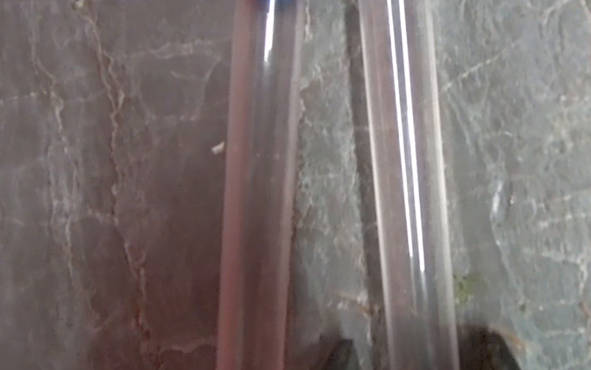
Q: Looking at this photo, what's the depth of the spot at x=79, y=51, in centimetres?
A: approximately 13.6 cm
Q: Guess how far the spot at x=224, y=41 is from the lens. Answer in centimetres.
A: approximately 11.6 cm
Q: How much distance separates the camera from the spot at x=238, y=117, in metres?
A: approximately 0.117 m
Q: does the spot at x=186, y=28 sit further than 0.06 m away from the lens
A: yes
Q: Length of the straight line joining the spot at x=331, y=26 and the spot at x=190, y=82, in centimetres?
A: approximately 3.9 cm
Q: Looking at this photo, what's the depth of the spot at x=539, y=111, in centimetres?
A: approximately 8.3 cm
